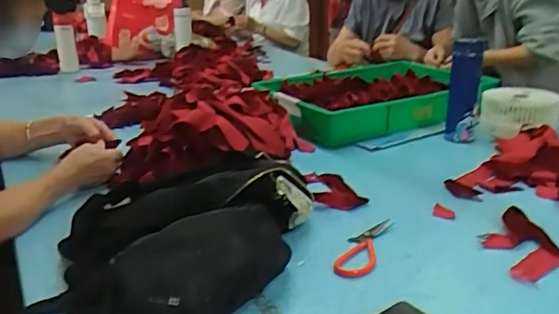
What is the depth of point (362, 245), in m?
0.723
